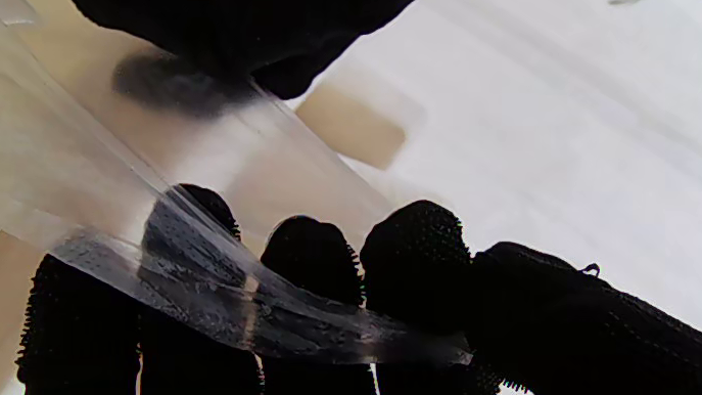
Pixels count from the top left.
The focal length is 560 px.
The distance from the camera to pixel (340, 177) is 606 mm.
Measured point to point, pixel (689, 9) and pixel (681, 20) are 30 mm apart.
In the comparison between pixel (681, 20) and pixel (139, 12), the closer to the camera is pixel (139, 12).
